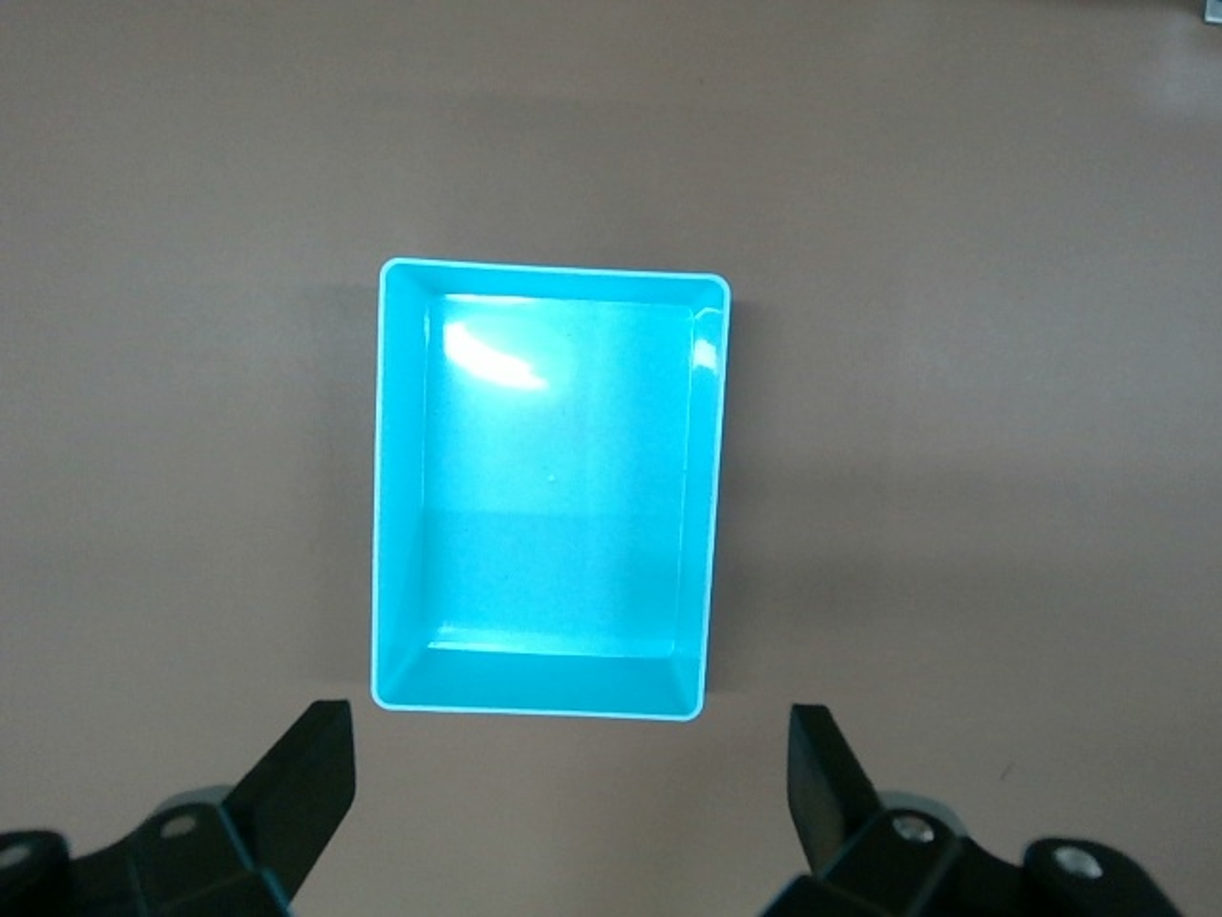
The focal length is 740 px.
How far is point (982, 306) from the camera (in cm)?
62.1
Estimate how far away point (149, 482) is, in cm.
61.2
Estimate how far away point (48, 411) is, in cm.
60.3
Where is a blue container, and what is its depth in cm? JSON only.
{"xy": [554, 396], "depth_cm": 61.9}
